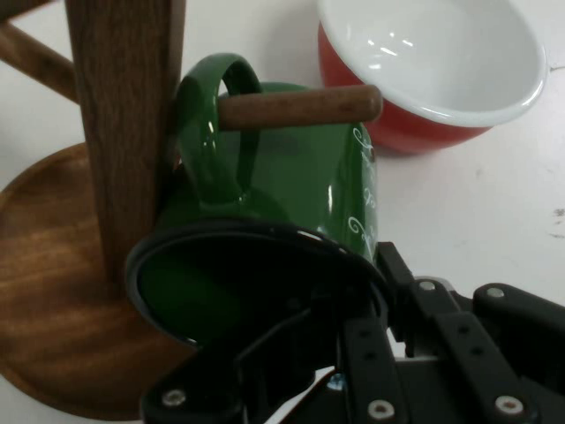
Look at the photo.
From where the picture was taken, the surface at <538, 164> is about 36cm away.
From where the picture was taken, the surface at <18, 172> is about 29cm away.
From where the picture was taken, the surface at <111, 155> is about 17cm away.
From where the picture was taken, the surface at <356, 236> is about 16cm away.
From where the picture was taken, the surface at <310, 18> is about 39cm away.
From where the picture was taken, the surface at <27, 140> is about 30cm away.
